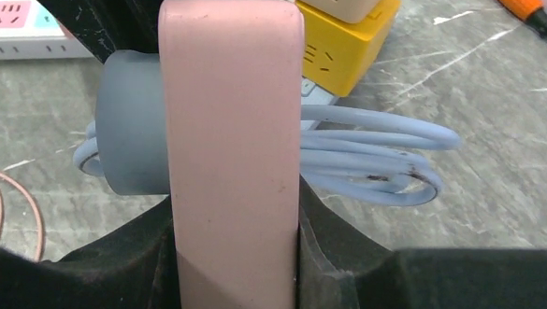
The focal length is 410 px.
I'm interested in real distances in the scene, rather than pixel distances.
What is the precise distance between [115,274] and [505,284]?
1.95 inches

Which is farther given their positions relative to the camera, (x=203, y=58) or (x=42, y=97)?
(x=42, y=97)

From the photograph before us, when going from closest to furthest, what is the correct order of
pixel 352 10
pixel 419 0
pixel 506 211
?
pixel 352 10
pixel 506 211
pixel 419 0

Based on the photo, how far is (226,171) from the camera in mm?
82

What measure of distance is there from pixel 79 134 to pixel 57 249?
9.4cm

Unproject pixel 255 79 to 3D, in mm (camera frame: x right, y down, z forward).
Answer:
(-3, -14, 75)

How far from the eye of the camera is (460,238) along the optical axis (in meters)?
0.307

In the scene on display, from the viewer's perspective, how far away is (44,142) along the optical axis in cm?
32.6

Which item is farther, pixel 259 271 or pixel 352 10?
pixel 352 10

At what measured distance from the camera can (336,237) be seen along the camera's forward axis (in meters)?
0.088

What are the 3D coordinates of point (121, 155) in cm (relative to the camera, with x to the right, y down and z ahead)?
(-3.3, 0.0, 8.6)

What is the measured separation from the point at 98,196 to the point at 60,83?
11.9 cm

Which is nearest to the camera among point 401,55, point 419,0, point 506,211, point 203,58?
point 203,58

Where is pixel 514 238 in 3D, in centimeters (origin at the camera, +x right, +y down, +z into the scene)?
(17.9, 6.2, 30.8)

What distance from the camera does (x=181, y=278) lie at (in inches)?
3.58

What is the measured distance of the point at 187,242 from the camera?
8.7cm

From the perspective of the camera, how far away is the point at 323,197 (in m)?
0.316

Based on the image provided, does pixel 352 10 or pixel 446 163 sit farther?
pixel 446 163

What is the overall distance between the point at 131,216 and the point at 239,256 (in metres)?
0.237

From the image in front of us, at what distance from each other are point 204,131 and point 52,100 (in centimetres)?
32.3

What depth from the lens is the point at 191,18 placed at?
7.2 centimetres

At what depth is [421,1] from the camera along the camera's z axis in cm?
41.6
